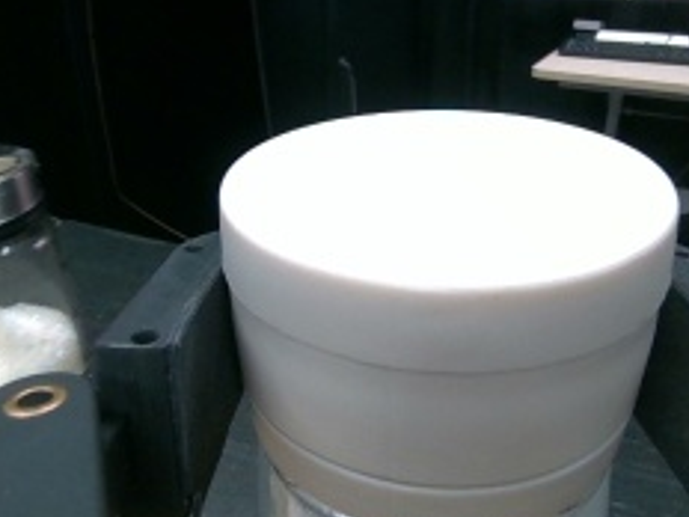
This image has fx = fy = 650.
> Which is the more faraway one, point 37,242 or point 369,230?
point 37,242
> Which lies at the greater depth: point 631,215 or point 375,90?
point 375,90
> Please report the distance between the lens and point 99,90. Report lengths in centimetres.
147.3
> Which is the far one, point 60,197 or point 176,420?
point 60,197
